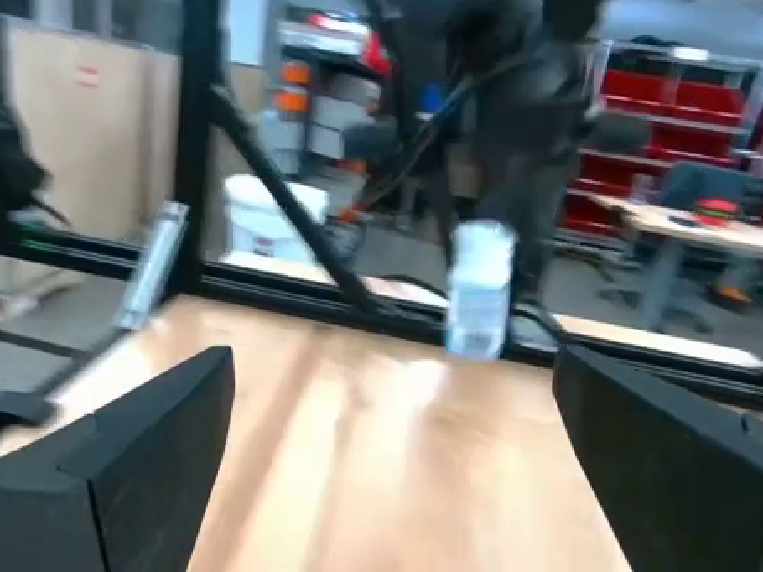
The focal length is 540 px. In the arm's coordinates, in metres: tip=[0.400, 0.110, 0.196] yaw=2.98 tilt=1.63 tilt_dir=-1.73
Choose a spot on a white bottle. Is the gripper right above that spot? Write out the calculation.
White bottle: pixel (478, 280)
Spot straight below the gripper: below the picture
Gap right in the picture: about 0.087 m
Gap up in the picture: about 0.232 m
Picture right, in the arm's axes = (cos(yaw), sin(yaw)) = (cos(2.98), sin(2.98)) = (-0.987, 0.161)
Picture up, in the arm's axes = (-sin(yaw), cos(yaw)) = (-0.161, -0.987)
Move = gap right * picture right + gap up * picture up = 0.087 * (-0.987, 0.161) + 0.232 * (-0.161, -0.987) = (-0.123, -0.215) m
Goal = tip + move = (0.400, 0.110) + (-0.123, -0.215) = (0.277, -0.105) m
Length of the move = sqrt((-0.123)^2 + (-0.215)^2) = 0.248 m
Lined up (within 0.02 m)? 0.248 >= 0.02, so no
